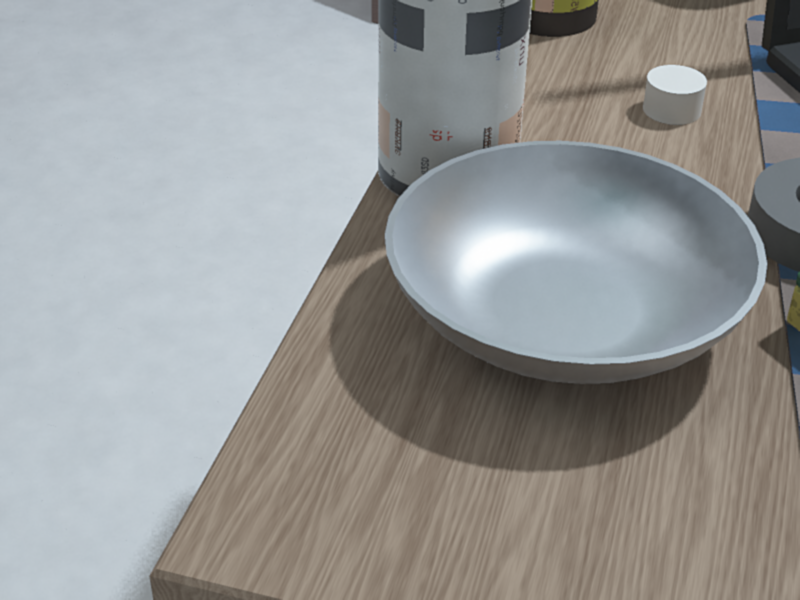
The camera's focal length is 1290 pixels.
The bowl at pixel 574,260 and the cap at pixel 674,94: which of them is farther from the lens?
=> the cap
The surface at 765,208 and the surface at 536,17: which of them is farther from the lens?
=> the surface at 536,17
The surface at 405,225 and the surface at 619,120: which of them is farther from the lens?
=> the surface at 619,120
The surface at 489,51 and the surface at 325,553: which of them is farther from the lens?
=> the surface at 489,51
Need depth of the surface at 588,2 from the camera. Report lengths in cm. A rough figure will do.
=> 72 cm
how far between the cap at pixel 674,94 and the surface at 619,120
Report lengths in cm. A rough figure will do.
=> 3 cm
